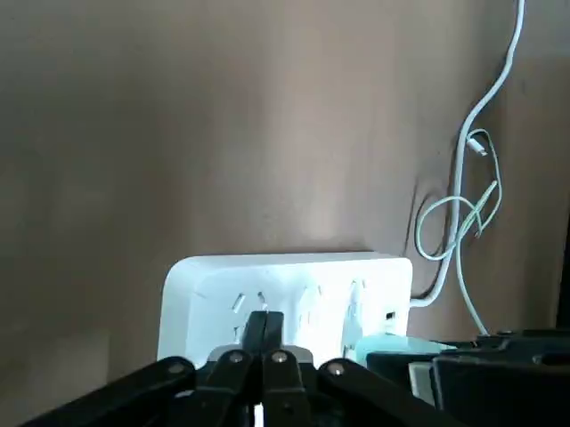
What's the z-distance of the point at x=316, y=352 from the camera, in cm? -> 19.1
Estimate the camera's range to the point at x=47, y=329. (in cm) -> 12.8
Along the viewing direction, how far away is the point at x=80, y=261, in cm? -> 13.4
